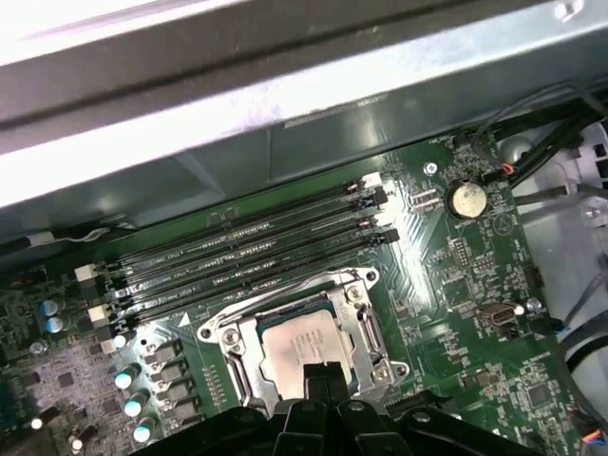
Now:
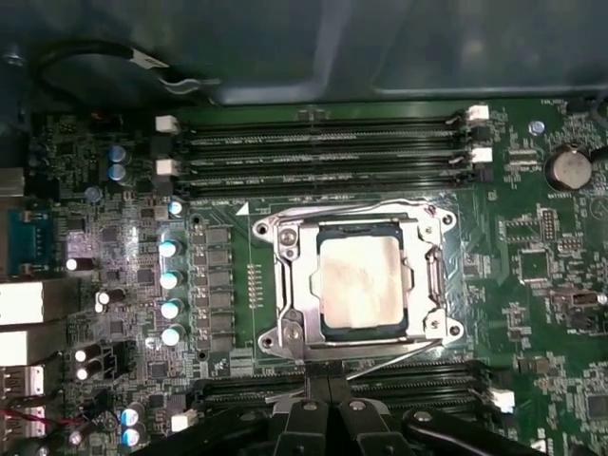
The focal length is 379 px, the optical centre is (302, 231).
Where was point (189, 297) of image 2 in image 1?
[157, 413]
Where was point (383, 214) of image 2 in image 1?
[312, 288]
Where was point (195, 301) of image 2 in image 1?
[163, 415]
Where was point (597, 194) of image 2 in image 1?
[497, 212]
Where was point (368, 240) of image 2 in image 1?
[303, 319]
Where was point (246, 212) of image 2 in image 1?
[187, 321]
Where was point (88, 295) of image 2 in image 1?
[63, 440]
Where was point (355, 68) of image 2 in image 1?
[246, 181]
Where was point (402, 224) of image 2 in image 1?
[330, 295]
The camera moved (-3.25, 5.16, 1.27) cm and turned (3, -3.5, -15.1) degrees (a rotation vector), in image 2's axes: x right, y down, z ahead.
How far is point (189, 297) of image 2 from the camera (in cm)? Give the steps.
In image 1: (157, 413)
Lens distortion: small
Without the rotation = (157, 413) rotated by (-3, 3.5, 15.1) degrees = (135, 391)
Shift in y = 391 - 297 = 94 px
Pixels from centre = 391 - 231 = 160 px
Depth = (focal length * move down - pixels from centre * move ahead) / shift = (379 * 5.16 - 160 * 1.27) / 94 = (1955.64 - 203.2) / 94 = 1752.44 / 94 = 18.6 cm
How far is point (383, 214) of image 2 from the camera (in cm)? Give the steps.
In image 1: (312, 288)
Lens distortion: small
Without the rotation = (312, 288) rotated by (-3, 3.5, 15.1) degrees = (317, 312)
Shift in y = 312 - 214 = 98 px
Pixels from centre = 312 - 231 = 81 px
Depth = (focal length * move down - pixels from centre * move ahead) / shift = (379 * 5.16 - 81 * 1.27) / 98 = (1955.64 - 102.87) / 98 = 1852.77 / 98 = 18.9 cm
